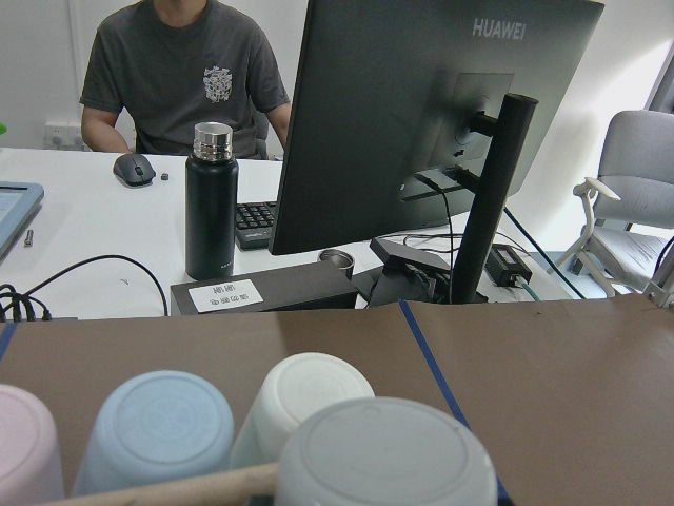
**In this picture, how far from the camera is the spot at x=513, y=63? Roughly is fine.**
62 centimetres.

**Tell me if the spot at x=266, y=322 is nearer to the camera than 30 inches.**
Yes.

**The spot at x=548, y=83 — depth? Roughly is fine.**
71 centimetres.

